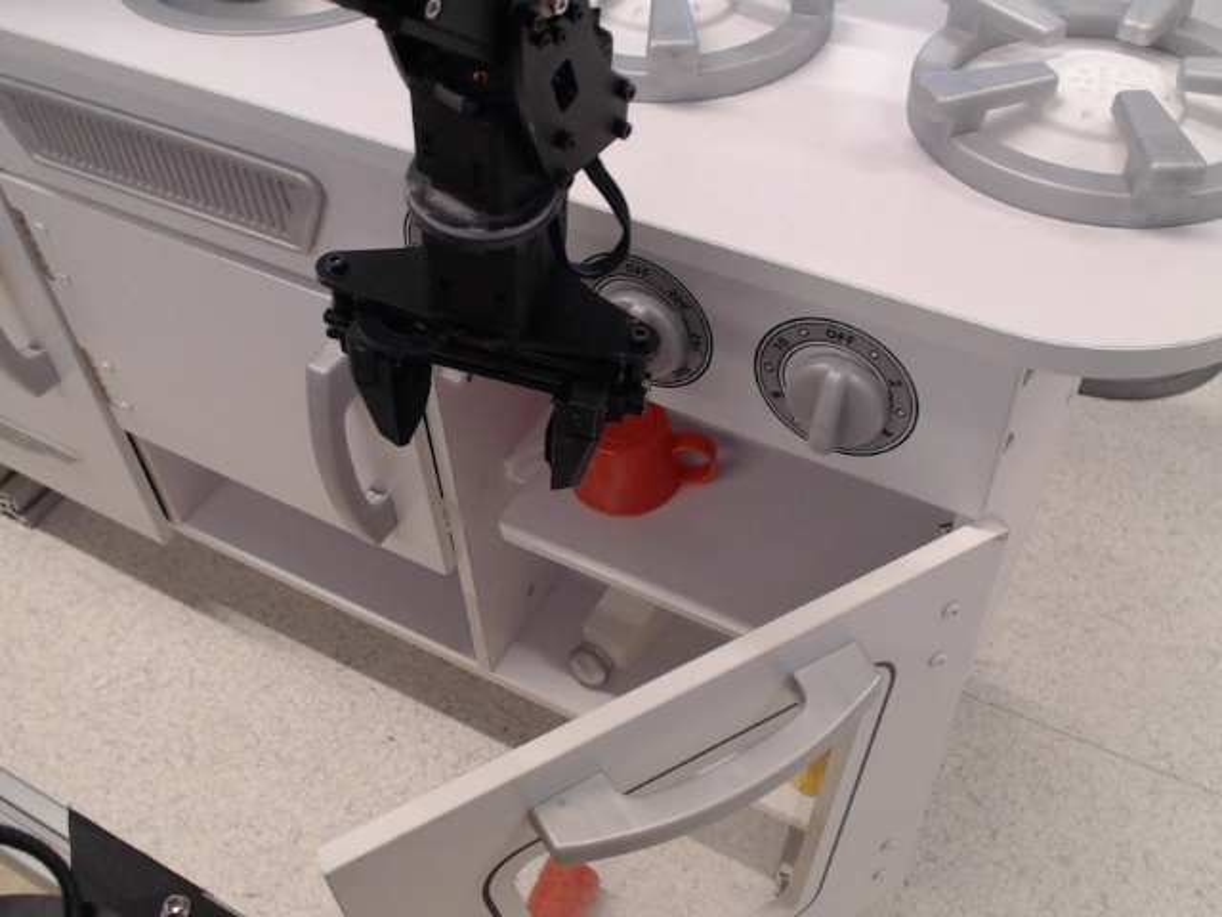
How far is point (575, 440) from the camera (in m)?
0.35
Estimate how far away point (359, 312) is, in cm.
34.6
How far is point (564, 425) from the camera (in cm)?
34.8
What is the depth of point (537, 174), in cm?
28.6
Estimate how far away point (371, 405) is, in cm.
36.8
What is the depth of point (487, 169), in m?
0.28
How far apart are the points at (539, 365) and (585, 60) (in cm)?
10.5
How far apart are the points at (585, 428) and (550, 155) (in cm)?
9.5
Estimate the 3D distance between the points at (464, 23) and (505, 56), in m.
0.02
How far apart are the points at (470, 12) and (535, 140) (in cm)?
4.3
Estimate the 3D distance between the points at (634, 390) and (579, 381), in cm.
1.7
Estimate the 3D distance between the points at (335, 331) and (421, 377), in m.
0.04
